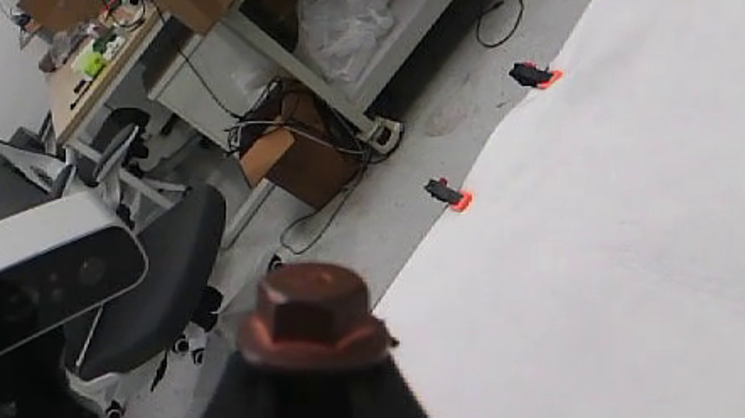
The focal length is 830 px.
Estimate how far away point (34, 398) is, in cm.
17.6
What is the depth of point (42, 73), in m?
3.868
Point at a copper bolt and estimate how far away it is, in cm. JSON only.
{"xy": [312, 322], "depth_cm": 10.6}
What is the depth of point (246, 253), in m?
3.212
